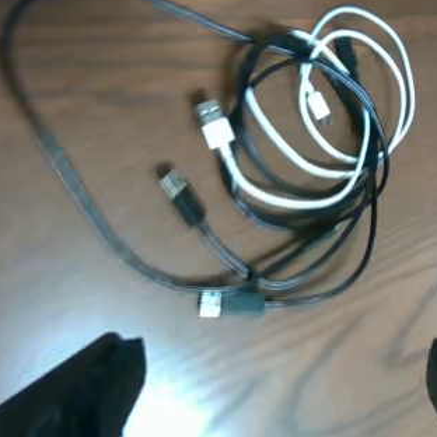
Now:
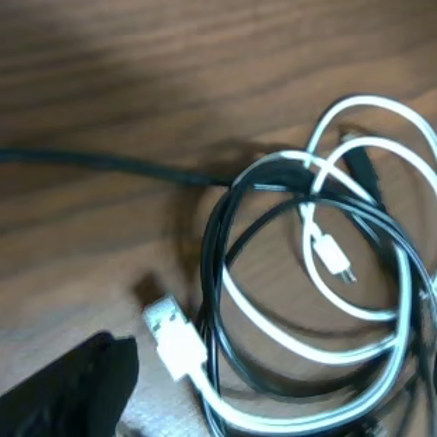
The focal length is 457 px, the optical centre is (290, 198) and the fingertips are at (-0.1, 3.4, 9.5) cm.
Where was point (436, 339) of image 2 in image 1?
[385, 182]
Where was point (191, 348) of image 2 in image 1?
[224, 131]
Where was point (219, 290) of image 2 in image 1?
[245, 103]
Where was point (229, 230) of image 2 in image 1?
[253, 68]
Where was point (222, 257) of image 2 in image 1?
[248, 81]
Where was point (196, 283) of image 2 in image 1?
[231, 99]
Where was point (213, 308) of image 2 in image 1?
[241, 112]
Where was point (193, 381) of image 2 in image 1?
[222, 153]
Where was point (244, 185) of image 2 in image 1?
[265, 44]
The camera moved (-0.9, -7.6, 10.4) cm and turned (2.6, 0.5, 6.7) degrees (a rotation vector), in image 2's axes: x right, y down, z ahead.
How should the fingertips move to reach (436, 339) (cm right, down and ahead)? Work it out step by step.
Match in image 1: (385, 182)
Lens distortion: small
Corrected for the turn = (385, 182) rotated by (-2.6, -0.5, -6.7) degrees = (379, 192)
Parallax in y = 192 - 339 = -147 px
Pixels from centre = 192 - 198 = -6 px
Depth = (focal length · move down - pixels from centre · move ahead) / parallax = (457 · (-7.6) - (-6) · 10.4) / (-147) = (-3473.2 - (-62.4)) / (-147) = -3410.8 / (-147) = 23.2 cm
Right of the camera = (x - centre x) · depth / focal length = (436 - 290) · 23.2 / 457 = 7.4 cm
Down from the camera = (y - centre y) · depth / focal length = (339 - 198) · 23.2 / 457 = 7.2 cm
Offset = (right, down, depth) - fingertips = (7.4, 7.2, 23.2) - (-0.1, 3.4, 9.5) = (7.5, 3.8, 13.7) cm
Would the fingertips close on that exact spot? no
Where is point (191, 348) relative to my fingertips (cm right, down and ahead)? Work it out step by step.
Match in image 1: (224, 131)
Lens distortion: small
Corrected for the turn = (224, 131) rotated by (-2.6, -0.5, -6.7) degrees = (214, 160)
Parallax in y = 160 - 348 = -188 px
Pixels from centre = 160 - 198 = -38 px
Depth = (focal length · move down - pixels from centre · move ahead) / parallax = (457 · (-7.6) - (-38) · 10.4) / (-188) = (-3473.2 - (-395.2)) / (-188) = -3078 / (-188) = 16.4 cm
Right of the camera = (x - centre x) · depth / focal length = (191 - 290) · 16.4 / 457 = -3.6 cm
Down from the camera = (y - centre y) · depth / focal length = (348 - 198) · 16.4 / 457 = 5.4 cm
Offset = (right, down, depth) - fingertips = (-3.6, 5.4, 16.4) - (-0.1, 3.4, 9.5) = (-3.5, 2.0, 6.9) cm
Would the fingertips close on that exact spot? no
